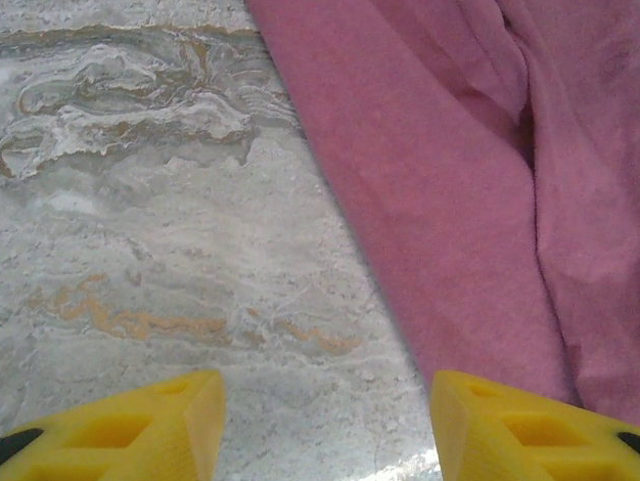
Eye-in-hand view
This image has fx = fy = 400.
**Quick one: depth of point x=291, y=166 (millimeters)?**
Point x=291, y=166 sits about 173 mm away.

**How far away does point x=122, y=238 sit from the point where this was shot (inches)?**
Its depth is about 6.1 in.

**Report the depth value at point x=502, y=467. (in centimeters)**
The camera is 5.8 cm from point x=502, y=467.

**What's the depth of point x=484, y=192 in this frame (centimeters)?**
Roughly 18.2 cm.

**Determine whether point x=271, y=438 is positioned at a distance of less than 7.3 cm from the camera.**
No.

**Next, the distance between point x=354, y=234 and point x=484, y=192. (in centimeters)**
6.4 cm or so.

